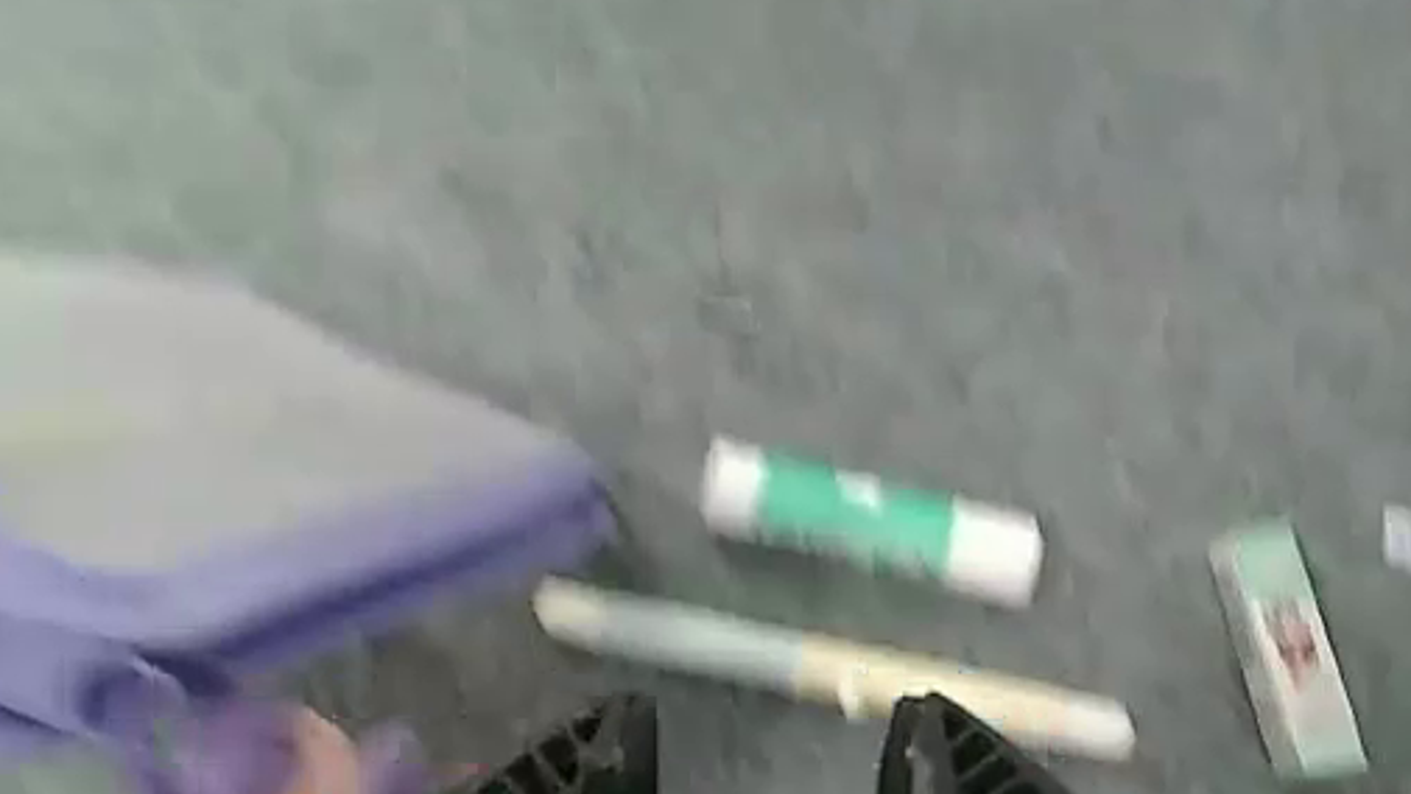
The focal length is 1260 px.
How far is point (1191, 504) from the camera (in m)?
0.322
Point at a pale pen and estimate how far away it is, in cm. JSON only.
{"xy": [834, 666], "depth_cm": 30.9}
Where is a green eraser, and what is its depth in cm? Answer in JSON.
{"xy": [1286, 647], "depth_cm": 30.8}
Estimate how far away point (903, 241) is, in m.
0.348
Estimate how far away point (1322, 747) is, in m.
0.301
